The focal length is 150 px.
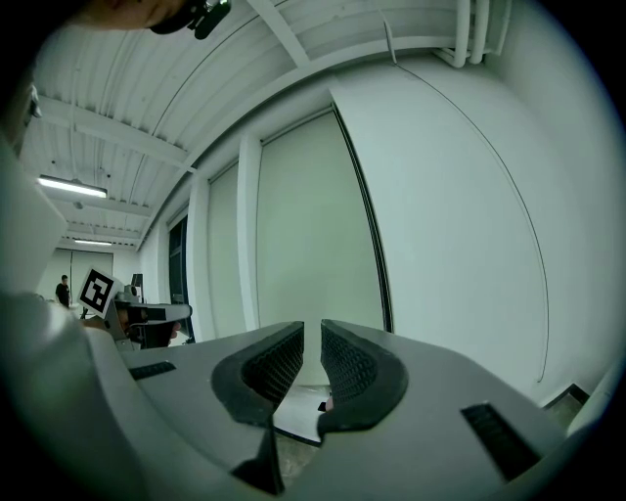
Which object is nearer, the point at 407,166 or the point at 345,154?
the point at 407,166

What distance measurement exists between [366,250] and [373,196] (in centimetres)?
28.2

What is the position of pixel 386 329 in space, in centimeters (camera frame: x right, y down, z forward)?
(38.8, 43.1, 67.0)

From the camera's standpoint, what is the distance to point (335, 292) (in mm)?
801

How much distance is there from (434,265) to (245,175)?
1.351 m

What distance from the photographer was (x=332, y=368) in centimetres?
8.4

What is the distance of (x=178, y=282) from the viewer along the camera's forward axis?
209.9 centimetres

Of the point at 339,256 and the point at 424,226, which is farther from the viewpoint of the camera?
the point at 339,256

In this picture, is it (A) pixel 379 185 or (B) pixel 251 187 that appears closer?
(A) pixel 379 185

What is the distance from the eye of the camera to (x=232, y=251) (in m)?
1.283

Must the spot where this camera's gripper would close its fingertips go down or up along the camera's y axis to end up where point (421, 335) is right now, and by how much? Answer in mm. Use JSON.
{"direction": "down", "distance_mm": 334}

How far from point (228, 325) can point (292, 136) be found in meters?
1.874

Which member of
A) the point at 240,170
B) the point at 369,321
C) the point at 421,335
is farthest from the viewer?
the point at 240,170

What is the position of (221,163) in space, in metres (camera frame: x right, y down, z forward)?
(-1.098, -1.003, 1.488)

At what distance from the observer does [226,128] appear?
3.811ft

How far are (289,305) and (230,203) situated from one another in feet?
3.908

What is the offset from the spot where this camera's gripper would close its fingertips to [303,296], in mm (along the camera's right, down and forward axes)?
(-47, 249, 761)

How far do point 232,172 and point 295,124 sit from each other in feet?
2.855

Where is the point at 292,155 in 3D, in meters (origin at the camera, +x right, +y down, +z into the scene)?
(-0.160, -0.751, 1.094)

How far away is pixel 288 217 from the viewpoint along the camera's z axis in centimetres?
100.1

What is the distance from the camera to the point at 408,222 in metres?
0.592

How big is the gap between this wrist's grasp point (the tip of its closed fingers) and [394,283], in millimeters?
615

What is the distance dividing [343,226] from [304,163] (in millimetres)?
591

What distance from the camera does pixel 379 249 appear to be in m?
0.748

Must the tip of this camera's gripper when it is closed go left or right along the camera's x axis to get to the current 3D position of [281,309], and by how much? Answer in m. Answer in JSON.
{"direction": "left", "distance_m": 0.198}

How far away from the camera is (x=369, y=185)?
0.680m

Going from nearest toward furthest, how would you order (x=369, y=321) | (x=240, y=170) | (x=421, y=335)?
(x=421, y=335), (x=369, y=321), (x=240, y=170)
